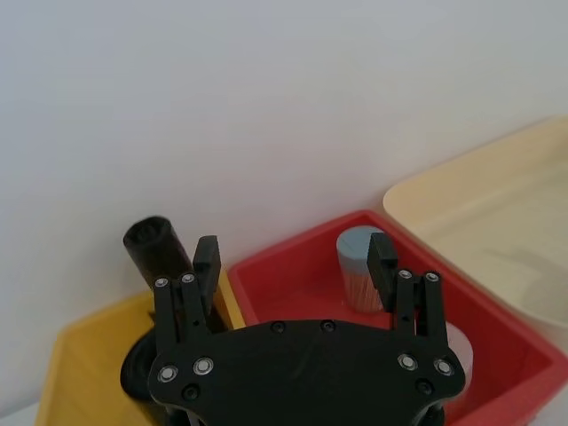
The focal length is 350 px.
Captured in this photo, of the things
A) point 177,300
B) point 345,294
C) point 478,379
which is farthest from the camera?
point 345,294

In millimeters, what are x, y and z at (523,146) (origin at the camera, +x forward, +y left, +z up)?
(484, -336, 94)

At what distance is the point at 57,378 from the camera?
1.044 feet

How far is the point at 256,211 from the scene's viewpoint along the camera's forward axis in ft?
1.259

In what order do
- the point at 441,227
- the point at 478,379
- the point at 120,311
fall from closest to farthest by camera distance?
1. the point at 478,379
2. the point at 120,311
3. the point at 441,227

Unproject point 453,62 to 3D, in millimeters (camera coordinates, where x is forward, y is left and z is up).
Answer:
(402, -198, 176)

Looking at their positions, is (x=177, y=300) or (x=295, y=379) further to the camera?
(x=177, y=300)

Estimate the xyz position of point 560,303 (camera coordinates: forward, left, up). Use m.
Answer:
(0.343, -0.275, -0.088)

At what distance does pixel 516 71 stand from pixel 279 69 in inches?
12.86

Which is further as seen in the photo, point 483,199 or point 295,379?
point 483,199

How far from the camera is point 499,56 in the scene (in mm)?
424

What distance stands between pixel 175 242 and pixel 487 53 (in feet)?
1.373

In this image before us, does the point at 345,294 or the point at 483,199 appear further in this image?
the point at 483,199

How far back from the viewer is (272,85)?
1.101 feet

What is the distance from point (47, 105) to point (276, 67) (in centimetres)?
19.5

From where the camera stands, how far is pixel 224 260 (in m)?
0.391

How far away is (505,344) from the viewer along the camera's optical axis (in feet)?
0.833

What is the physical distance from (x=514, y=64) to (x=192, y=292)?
494 millimetres

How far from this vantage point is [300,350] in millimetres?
108

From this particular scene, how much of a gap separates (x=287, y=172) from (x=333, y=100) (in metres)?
0.090

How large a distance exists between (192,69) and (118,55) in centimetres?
5.8

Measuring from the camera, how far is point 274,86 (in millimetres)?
337

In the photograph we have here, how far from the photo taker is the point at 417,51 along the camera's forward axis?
0.379 meters
